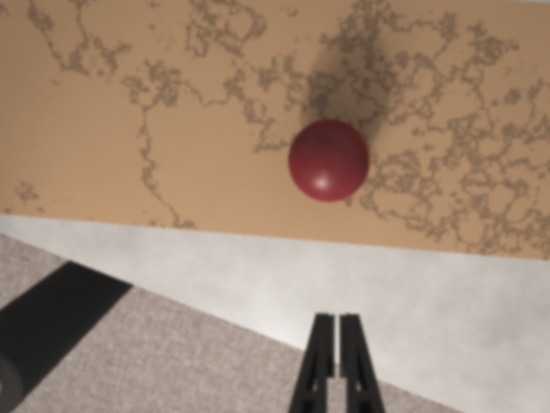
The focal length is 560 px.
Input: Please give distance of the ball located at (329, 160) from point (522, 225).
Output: 19.4cm.
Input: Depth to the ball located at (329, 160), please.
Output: 42.6cm.
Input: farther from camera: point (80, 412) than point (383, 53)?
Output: Yep.
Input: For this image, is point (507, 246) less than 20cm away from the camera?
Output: Nope.
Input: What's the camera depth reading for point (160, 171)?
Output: 51.5cm.
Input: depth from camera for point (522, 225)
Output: 48.3cm.
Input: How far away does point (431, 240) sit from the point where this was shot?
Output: 49.7cm.
